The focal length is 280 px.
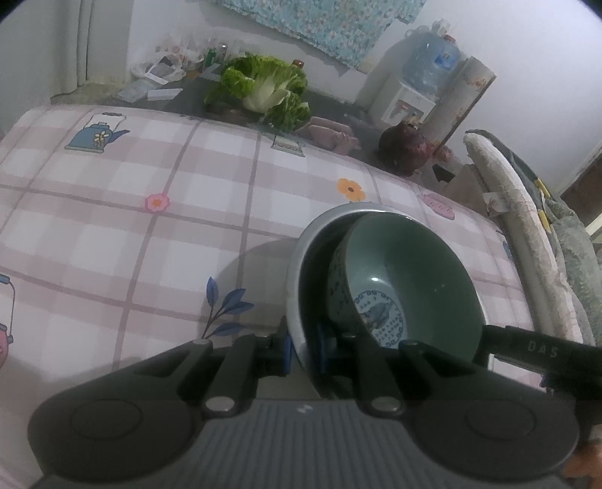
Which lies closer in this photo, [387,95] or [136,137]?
[136,137]

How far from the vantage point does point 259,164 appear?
0.892 feet

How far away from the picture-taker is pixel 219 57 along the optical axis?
1.273 m

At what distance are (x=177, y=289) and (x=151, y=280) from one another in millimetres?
19

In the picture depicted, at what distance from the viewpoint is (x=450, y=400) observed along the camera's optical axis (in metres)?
0.055

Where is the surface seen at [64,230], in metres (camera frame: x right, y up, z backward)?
(-0.181, 0.019, -0.157)

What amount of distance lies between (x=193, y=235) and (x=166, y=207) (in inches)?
1.40

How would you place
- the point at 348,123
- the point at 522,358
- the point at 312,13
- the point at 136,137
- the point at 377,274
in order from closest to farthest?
the point at 522,358, the point at 377,274, the point at 136,137, the point at 348,123, the point at 312,13

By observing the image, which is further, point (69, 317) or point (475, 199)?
point (475, 199)

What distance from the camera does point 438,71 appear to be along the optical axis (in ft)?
4.082

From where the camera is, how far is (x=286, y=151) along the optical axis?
0.302m

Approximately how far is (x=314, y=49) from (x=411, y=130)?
1436 millimetres

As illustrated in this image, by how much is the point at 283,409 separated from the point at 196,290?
13.9 centimetres

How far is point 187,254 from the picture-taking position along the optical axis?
0.626 feet

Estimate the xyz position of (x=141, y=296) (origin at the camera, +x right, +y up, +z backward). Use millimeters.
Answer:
(-105, -27, -161)

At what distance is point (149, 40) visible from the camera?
1.020m

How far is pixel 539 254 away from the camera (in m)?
0.373

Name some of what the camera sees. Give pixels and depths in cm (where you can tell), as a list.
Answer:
- leafy cabbage (263, 90): 37.7 cm
- checked tablecloth (131, 233): 18.1 cm
- dark red cabbage (405, 149): 44.3 cm
- green ceramic bowl (409, 271): 21.0 cm
- water dispenser (418, 82)
- steel bowl (297, 278)
